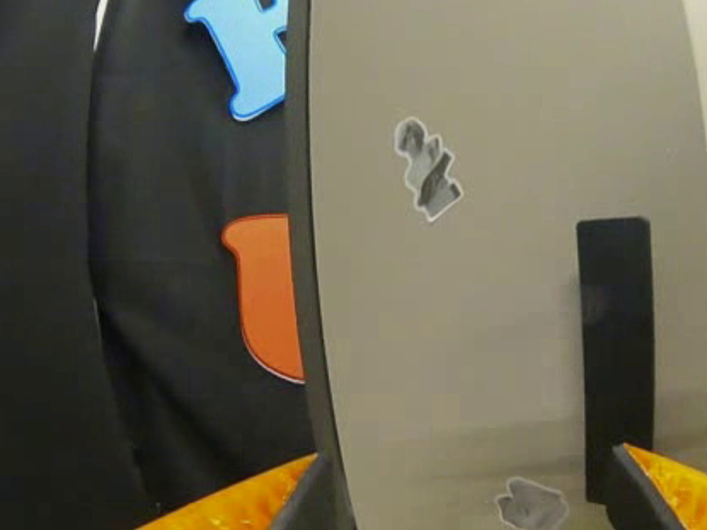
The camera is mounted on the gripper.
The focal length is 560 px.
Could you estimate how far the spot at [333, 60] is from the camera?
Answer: Depth: 32.9 centimeters.
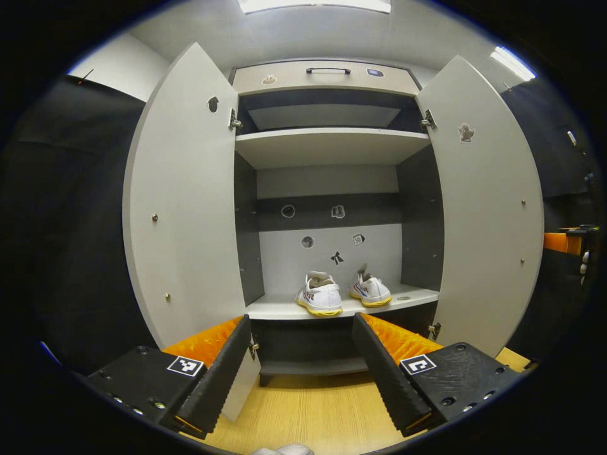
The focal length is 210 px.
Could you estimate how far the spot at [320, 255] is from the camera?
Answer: Depth: 65.2 centimeters.
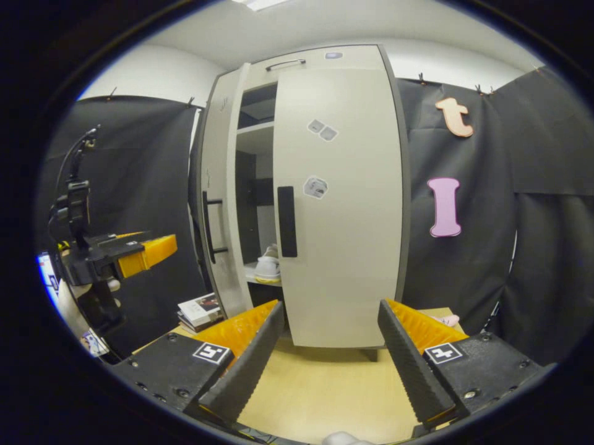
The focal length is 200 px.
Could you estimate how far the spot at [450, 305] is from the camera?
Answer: Depth: 75.6 centimeters.
